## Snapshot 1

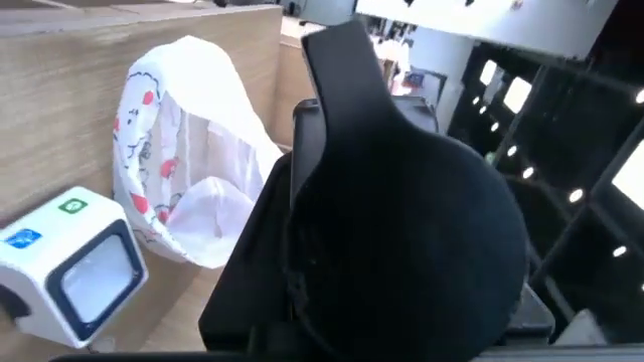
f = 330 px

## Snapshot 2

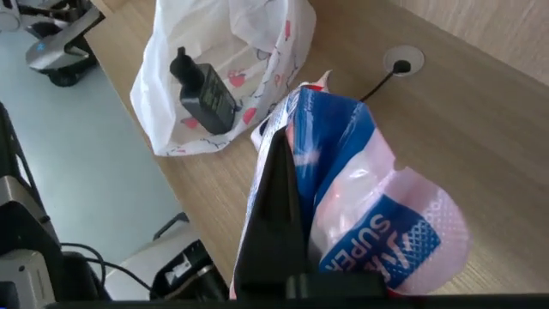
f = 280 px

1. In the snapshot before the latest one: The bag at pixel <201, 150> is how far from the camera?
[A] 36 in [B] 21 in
B
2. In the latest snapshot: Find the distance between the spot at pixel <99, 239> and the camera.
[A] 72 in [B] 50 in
B
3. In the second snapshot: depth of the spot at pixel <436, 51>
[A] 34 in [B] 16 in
B
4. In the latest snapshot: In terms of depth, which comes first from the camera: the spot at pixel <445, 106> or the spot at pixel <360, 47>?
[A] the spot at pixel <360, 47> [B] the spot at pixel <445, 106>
B
